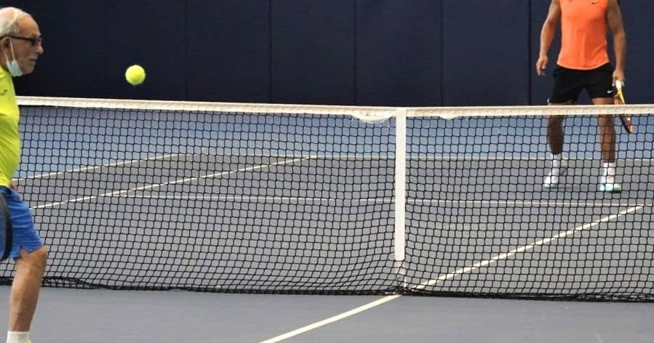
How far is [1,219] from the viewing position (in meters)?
8.96

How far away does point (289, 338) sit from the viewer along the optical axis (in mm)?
10557

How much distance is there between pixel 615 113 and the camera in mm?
12969

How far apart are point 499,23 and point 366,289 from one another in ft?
60.7

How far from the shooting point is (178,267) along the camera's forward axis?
1365 cm

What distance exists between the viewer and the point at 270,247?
14562 mm

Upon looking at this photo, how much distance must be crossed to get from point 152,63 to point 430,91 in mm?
3719

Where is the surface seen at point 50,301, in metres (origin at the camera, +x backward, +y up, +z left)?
(-12.11, -0.61, 1.28)

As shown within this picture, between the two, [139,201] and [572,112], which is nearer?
[572,112]

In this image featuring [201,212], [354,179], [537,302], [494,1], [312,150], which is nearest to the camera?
[537,302]

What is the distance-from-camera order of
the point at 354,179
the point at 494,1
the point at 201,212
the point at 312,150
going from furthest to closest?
the point at 494,1
the point at 312,150
the point at 354,179
the point at 201,212

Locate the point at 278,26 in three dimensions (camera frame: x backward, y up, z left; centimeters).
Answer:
(-3188, 177, 59)

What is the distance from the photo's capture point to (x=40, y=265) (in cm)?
927

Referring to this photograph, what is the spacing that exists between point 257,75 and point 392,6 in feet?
6.71

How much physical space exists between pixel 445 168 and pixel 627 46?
10382mm

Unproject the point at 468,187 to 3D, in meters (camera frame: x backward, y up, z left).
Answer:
(-19.21, -0.12, -1.04)

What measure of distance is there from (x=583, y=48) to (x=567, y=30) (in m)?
0.20

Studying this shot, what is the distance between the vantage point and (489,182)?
64.7ft

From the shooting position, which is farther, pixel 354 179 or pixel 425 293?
pixel 354 179

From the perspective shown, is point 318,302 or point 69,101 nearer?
point 318,302

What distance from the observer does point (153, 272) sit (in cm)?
1341

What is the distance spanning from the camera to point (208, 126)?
1138 inches

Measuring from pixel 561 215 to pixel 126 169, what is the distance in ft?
20.2
